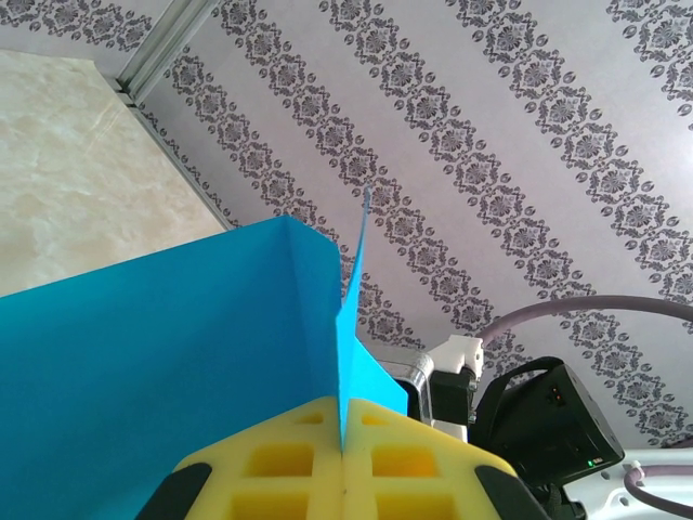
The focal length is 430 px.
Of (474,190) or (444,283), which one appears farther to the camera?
(444,283)

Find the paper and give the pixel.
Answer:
[162, 359]

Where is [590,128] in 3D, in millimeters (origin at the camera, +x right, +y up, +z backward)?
(334, 180, -561)

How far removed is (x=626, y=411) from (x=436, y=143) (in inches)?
20.33

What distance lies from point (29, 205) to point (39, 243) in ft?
0.151

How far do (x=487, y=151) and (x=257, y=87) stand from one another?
36.6 cm

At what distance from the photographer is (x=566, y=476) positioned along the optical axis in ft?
0.730

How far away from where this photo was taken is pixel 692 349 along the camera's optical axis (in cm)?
61.5

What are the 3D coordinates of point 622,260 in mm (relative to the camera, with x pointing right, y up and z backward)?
(401, 5, -598)

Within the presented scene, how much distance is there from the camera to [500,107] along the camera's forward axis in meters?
0.583

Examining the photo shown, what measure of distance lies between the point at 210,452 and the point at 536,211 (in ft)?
2.066

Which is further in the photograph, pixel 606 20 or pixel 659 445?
pixel 659 445

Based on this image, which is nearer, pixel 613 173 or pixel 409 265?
pixel 613 173

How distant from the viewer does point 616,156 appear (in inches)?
22.15

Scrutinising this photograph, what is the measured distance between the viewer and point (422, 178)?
638 mm

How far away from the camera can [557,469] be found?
223 mm

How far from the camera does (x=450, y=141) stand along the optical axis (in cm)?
61.1

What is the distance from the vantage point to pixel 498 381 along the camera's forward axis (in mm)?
245
